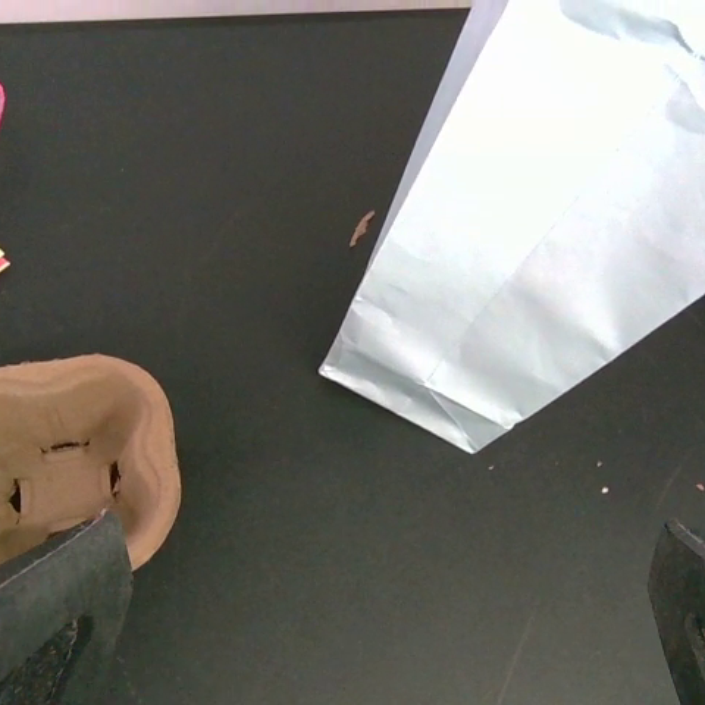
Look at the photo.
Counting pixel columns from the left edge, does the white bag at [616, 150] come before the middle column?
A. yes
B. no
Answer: B
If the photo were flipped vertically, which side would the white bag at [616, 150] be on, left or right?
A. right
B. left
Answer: A
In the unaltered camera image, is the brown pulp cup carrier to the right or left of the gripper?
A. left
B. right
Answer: A
